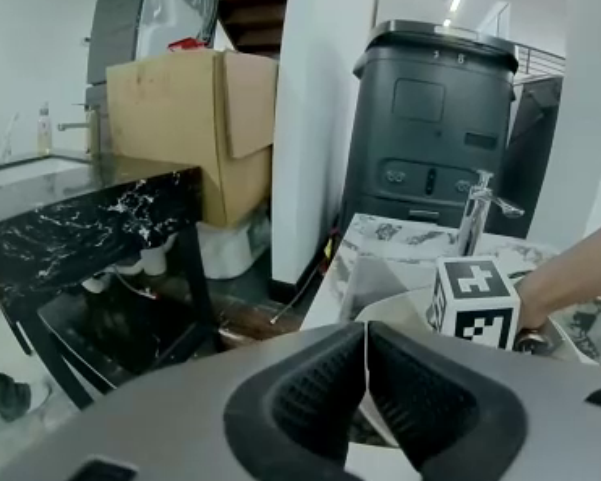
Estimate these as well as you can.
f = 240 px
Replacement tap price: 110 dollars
**Question:** Which is closer: the spot at x=410, y=175, the spot at x=297, y=318?
**Answer:** The spot at x=410, y=175

**Question:** Is the spot at x=247, y=7 nearer to the point the photo was taken from than the spot at x=389, y=65? (yes/no)
**Answer:** No

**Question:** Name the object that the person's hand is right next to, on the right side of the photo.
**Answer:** A cube with black and white markers

**Question:** closest to cam between the spot at x=285, y=62 and the spot at x=235, y=361?
**Answer:** The spot at x=235, y=361

**Question:** At what distance from the camera does the cardboard box @ x=188, y=125 appear, in cm?
**Answer:** 60.3 cm

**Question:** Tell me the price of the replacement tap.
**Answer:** The replacement tap costs 110 dollars.

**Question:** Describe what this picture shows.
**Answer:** A gripper is in the foreground of an indoor space with a sink and tap, a marker-covered cube by a person's hand, a big dark container, a cardboard box and a black marble-patterned counter.

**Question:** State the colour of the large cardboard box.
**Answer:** The cardboard box is brown.

